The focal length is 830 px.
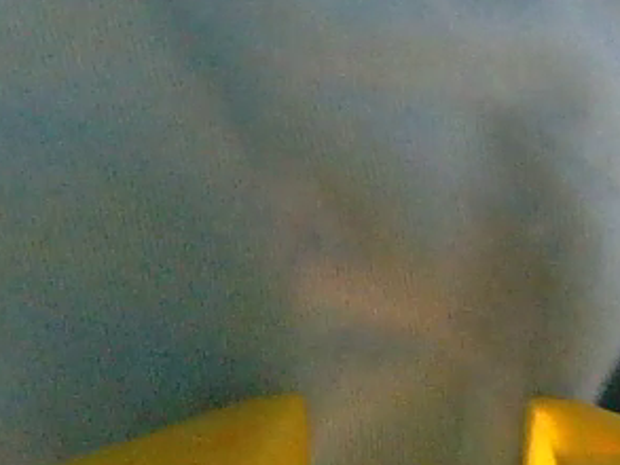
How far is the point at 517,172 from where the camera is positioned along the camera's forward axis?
0.307 ft

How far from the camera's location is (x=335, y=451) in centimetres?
10.1

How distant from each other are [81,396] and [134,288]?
13 mm

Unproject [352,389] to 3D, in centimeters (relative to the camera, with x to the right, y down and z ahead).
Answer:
(0.5, 1.8, 9.6)

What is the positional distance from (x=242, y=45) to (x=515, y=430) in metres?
0.061

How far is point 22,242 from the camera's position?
0.287 feet

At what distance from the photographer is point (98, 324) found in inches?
3.53

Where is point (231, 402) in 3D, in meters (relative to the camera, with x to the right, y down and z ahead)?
(-0.008, 0.018, 0.092)

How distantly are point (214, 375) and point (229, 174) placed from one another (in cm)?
2.1

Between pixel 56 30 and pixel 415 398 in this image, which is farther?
pixel 415 398

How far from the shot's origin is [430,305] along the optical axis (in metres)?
0.096

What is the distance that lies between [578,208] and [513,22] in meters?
0.027

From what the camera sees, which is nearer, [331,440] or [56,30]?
[56,30]

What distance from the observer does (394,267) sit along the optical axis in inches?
3.70

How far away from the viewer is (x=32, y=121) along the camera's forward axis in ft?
0.271

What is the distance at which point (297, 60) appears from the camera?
0.083 meters

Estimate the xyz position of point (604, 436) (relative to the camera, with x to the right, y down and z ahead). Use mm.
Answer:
(28, 20, 79)

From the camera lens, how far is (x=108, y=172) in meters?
0.086
